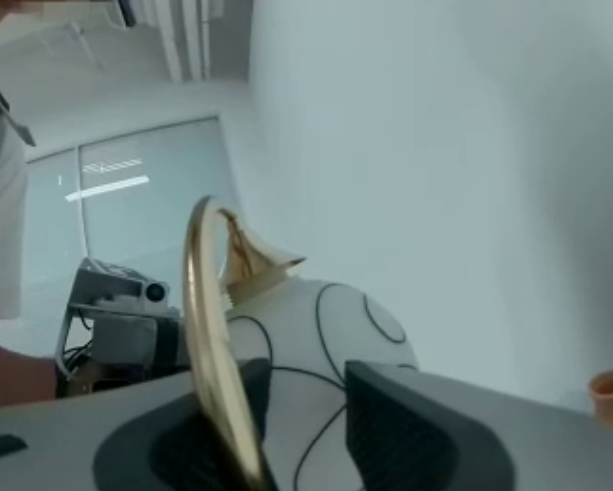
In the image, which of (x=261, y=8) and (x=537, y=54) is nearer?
(x=537, y=54)

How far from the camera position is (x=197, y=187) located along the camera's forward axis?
5.844ft

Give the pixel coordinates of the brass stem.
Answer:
[216, 370]

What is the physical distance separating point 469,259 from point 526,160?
231mm

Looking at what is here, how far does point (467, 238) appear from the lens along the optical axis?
517 millimetres

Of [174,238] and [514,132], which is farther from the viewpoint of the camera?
[174,238]

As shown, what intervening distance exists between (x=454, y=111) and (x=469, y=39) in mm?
128

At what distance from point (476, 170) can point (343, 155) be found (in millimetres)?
507

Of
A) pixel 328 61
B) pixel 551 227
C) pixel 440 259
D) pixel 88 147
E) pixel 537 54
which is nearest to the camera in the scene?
pixel 537 54

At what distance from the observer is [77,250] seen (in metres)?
1.55

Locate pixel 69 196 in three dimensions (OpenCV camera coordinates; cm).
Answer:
(-157.8, -29.8, 158.3)

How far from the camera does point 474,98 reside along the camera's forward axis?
0.40 m

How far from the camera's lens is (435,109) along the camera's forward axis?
49.0 centimetres

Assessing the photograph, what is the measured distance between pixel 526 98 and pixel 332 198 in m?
0.79

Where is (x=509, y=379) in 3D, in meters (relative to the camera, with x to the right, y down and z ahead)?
(0.404, 0.276, 0.485)

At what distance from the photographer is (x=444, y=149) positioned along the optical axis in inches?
19.77

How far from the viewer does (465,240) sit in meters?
0.52

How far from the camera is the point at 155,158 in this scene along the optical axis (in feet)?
5.74
